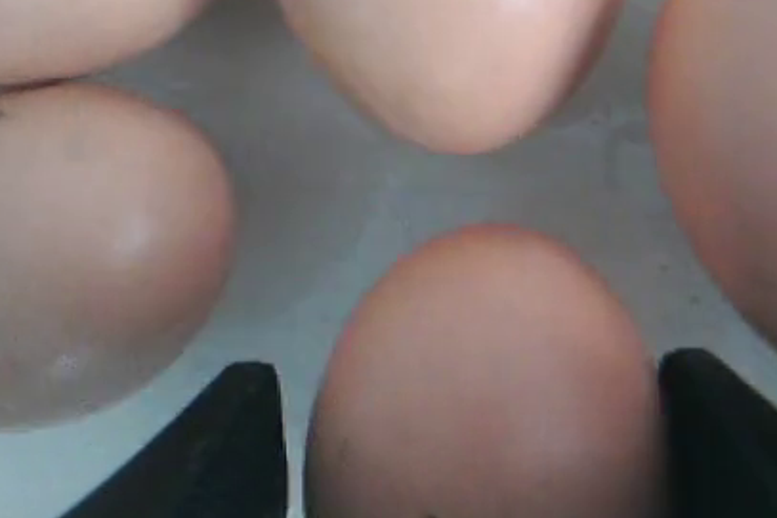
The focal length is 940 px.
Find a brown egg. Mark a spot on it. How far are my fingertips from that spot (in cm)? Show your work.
Where the fingertips would meet: pixel (467, 428), depth ≈ 12.0 cm
Brown egg: pixel (41, 249), depth ≈ 10.5 cm
Ahead = object depth − fingertip depth = 10.5 − 12.0 = -1.5 cm
Right of the fingertips ≈ -4.7 cm
Down from the fingertips ≈ -2.4 cm
Straight-line distance = √(ahead² + right² + down²) = √((-1.5)² + (-4.7)² + (-2.4)²) = 5.5 cm
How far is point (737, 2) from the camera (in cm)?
9.8
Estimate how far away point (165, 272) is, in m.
0.110
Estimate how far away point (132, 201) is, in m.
0.109
